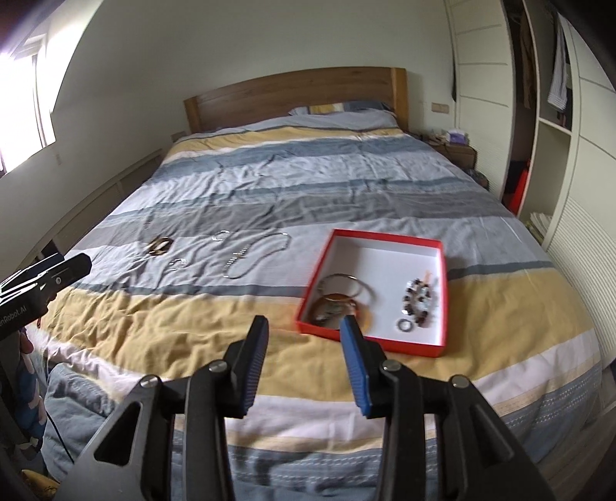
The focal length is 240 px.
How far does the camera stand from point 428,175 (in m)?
0.709

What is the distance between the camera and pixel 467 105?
1250 millimetres

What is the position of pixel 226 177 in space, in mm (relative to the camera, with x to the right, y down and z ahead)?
(-326, -344, 912)

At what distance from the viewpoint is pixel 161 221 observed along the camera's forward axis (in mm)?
687

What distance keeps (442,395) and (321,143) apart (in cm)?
127.0

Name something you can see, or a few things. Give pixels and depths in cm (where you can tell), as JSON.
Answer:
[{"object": "shallow red box", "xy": [330, 251], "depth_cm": 43.2}, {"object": "small ring", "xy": [404, 326]}, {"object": "dark beaded bracelet", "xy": [417, 298]}]

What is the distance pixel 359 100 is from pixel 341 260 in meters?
1.675

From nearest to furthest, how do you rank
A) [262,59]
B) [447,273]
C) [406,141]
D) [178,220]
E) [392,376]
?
[392,376], [447,273], [178,220], [406,141], [262,59]

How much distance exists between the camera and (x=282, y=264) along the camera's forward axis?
450 millimetres

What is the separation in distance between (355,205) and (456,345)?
16.59 inches

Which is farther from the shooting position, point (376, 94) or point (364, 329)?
point (376, 94)

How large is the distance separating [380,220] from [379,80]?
63.68 inches

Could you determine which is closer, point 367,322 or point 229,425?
point 229,425

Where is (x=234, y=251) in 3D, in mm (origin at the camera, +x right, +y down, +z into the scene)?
(-153, -17, 502)

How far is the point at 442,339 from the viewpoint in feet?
0.851

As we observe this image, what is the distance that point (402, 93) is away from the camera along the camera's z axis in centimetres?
140.1

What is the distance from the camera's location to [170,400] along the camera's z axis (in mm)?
62

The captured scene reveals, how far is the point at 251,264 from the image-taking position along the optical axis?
0.460m
